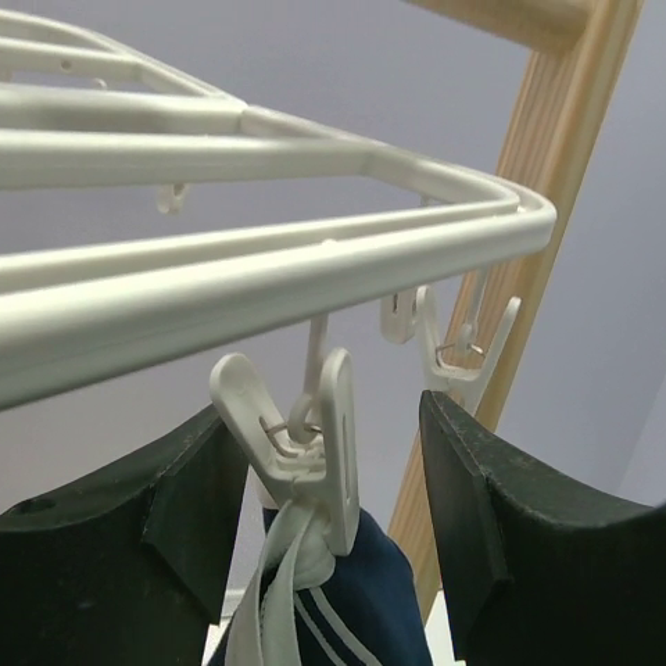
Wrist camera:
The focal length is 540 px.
The distance from the fingertips to the white clip located at [318, 471] is 3 centimeters.
